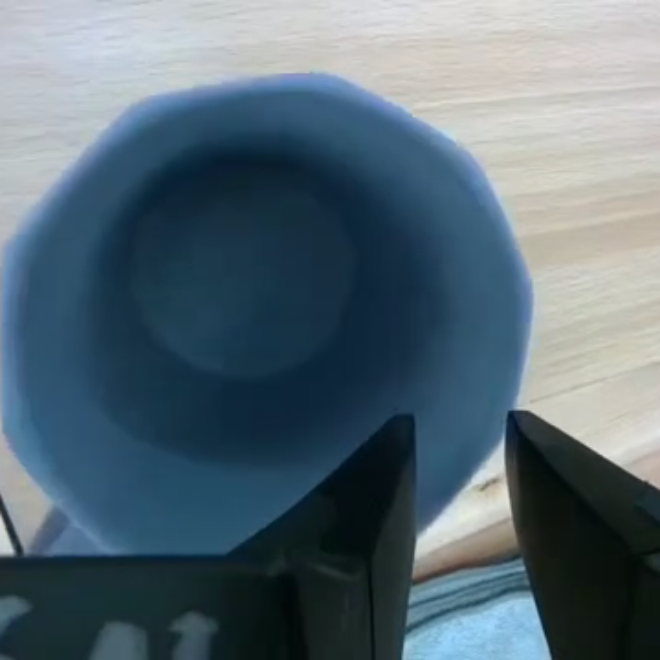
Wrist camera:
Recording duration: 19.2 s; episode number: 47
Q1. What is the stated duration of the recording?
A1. The stated duration of the recording is 19.2 s.

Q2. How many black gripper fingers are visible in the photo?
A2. There are two black gripper fingers visible.

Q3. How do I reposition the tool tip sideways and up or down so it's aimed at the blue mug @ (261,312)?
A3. 5.2cm to the left and 0.2cm up.

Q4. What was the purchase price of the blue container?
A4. The photo cannot show that

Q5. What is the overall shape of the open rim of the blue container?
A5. Roughly round, with faceted edges

